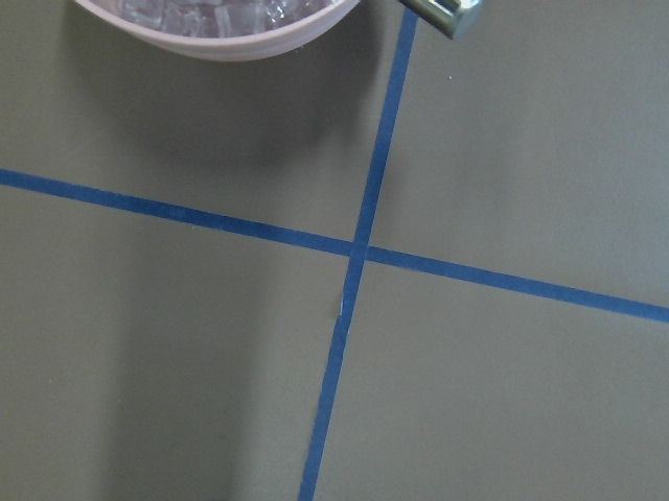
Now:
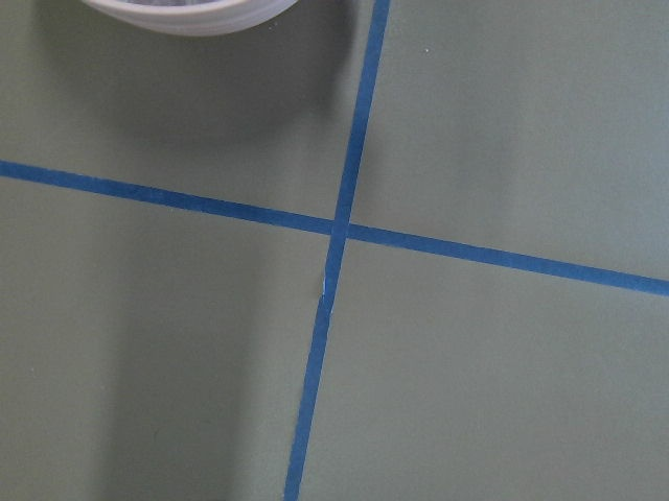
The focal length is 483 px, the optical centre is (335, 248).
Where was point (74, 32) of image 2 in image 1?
[102, 49]
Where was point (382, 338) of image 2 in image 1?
[397, 360]
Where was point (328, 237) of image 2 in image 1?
[347, 258]
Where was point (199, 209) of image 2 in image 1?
[220, 227]
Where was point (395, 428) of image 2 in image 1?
[408, 449]
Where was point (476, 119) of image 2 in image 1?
[496, 146]
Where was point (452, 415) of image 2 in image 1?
[464, 438]
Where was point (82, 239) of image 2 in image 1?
[103, 254]
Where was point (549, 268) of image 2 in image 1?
[564, 295]
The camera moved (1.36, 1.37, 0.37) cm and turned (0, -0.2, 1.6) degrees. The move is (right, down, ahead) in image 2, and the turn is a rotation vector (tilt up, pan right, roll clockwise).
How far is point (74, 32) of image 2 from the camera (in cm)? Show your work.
Same point in image 1: (102, 49)
Lens distortion: small
Without the rotation = (102, 49) rotated by (0, 0.2, -1.6) degrees = (99, 56)
Disparity in x = 99 - 74 = 25 px
Pixels from centre = 99 - 335 = -236 px
Depth = (focal length * move right - pixels from centre * move ahead) / disparity = (483 * 1.36 - (-236) * 0.37) / 25 = (656.88 - (-87.32)) / 25 = 744.2 / 25 = 29.8 cm
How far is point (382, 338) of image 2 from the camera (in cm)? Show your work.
Same point in image 1: (397, 360)
Lens distortion: small
Without the rotation = (397, 360) rotated by (0, 0.2, -1.6) degrees = (402, 358)
Disparity in x = 402 - 382 = 20 px
Pixels from centre = 402 - 335 = 67 px
Depth = (focal length * move right - pixels from centre * move ahead) / disparity = (483 * 1.36 - 67 * 0.37) / 20 = (656.88 - 24.79) / 20 = 632.09 / 20 = 31.6 cm
